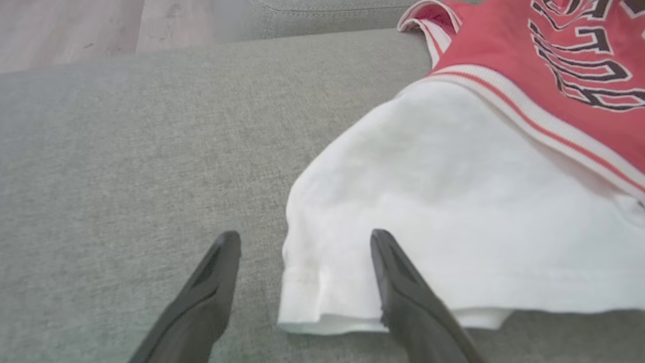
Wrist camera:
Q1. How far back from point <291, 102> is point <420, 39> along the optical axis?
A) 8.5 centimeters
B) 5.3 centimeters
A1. A) 8.5 centimeters

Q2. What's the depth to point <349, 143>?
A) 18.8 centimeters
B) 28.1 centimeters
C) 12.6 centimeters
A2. C) 12.6 centimeters

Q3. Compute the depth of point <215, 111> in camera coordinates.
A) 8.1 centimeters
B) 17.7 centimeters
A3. B) 17.7 centimeters

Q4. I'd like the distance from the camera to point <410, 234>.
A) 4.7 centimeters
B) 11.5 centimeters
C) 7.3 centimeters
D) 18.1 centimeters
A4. B) 11.5 centimeters

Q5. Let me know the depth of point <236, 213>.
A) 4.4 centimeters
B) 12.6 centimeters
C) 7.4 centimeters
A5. B) 12.6 centimeters

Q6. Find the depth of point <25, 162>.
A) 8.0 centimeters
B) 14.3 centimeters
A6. B) 14.3 centimeters

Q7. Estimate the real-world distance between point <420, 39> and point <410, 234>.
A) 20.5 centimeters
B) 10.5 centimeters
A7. A) 20.5 centimeters

